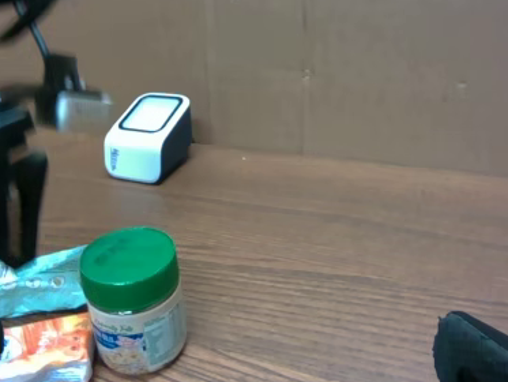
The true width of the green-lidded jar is 6.1 cm.
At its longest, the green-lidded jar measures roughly 9.9 cm.
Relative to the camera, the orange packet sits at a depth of 29.2 cm.
